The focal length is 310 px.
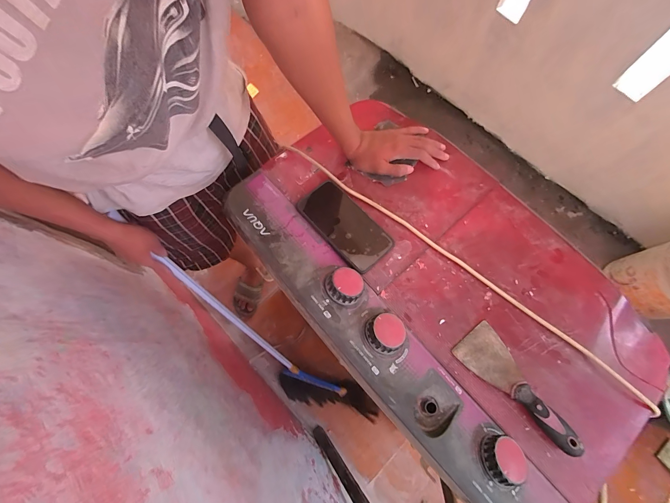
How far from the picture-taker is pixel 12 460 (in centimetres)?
28.9

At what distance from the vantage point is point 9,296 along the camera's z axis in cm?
44.8

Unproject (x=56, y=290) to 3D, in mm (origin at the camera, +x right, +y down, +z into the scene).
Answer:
(-498, 69, 553)

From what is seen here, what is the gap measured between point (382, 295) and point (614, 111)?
134.6 centimetres

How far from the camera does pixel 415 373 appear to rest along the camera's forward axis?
0.436m

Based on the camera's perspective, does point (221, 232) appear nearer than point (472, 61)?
Yes

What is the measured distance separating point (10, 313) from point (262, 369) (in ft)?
3.173

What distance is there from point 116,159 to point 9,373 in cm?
27.4

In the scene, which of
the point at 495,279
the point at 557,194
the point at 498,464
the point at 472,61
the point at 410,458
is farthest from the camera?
the point at 557,194

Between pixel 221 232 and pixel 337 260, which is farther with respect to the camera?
pixel 221 232

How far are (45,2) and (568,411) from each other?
26.40 inches

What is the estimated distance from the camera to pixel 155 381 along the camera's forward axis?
585 mm

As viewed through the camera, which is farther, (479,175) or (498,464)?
(479,175)

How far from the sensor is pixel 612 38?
42.57 inches

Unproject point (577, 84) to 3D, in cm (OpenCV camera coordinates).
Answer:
(95.9, -65.8, 122.2)

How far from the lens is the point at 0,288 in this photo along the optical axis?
44.2 cm

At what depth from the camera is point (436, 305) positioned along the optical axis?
490 millimetres

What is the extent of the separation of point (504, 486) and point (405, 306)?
0.827ft

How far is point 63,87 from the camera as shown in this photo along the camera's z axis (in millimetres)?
196

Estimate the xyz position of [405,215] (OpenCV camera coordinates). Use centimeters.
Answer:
(12.2, -6.2, 53.4)

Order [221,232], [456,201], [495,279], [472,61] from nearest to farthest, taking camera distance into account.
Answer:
[495,279] < [456,201] < [221,232] < [472,61]

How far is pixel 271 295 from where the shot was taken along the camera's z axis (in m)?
1.363

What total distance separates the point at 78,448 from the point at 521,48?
1.749 meters
